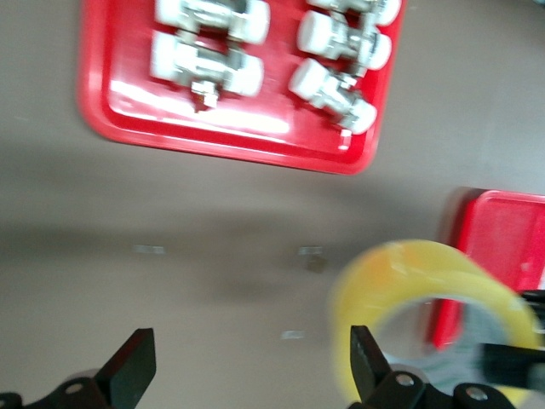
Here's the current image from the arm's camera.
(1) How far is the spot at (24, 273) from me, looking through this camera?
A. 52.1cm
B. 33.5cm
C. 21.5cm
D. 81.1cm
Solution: B
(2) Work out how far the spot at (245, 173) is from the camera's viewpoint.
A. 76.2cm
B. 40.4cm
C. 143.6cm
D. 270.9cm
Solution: B
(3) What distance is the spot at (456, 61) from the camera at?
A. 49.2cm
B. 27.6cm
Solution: A
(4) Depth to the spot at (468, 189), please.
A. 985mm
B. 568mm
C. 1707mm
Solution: B
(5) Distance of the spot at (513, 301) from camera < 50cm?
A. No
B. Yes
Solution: B
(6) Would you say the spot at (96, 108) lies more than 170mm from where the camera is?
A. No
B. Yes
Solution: B
